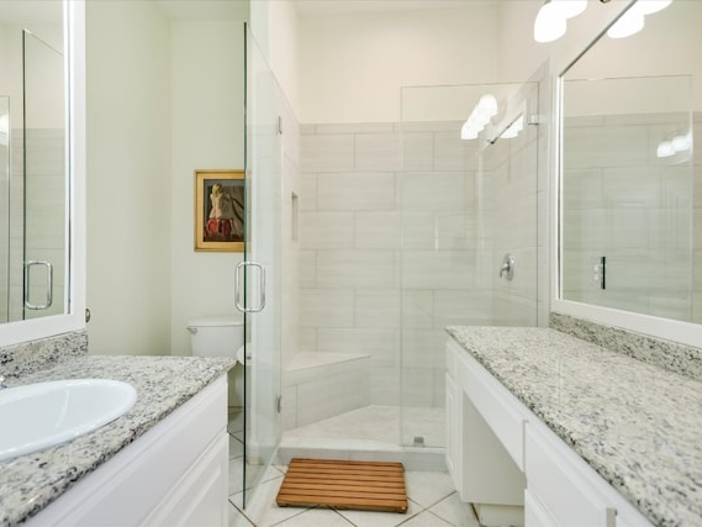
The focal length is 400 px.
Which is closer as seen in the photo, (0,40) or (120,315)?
(0,40)

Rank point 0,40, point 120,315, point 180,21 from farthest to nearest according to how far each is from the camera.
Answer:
point 180,21 → point 120,315 → point 0,40

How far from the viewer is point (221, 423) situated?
1.18 m

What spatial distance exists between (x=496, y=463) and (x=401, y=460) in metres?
0.71

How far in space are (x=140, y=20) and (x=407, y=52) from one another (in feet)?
6.22

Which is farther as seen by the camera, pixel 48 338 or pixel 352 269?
pixel 352 269

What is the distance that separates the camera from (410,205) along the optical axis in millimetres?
2707

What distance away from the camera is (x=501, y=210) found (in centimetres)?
257

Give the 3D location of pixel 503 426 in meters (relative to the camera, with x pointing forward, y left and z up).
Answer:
(1.20, -0.45, -0.49)

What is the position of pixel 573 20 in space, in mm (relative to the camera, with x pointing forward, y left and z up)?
(1811, -990, 1085)

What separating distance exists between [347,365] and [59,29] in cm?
243

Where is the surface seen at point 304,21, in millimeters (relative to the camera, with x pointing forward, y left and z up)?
(3136, 371, 1903)

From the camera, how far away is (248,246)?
169cm

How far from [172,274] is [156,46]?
5.28 ft

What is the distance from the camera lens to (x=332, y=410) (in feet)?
9.19

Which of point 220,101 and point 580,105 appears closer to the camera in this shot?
point 580,105

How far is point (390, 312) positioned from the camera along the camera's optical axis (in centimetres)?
310

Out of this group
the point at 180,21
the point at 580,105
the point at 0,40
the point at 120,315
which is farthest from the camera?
the point at 180,21

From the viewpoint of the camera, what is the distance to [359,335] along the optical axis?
3106mm

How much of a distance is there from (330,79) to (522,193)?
69.1 inches

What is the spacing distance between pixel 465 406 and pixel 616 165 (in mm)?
1139

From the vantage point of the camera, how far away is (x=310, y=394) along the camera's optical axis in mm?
2675

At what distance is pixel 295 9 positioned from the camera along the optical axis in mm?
2990
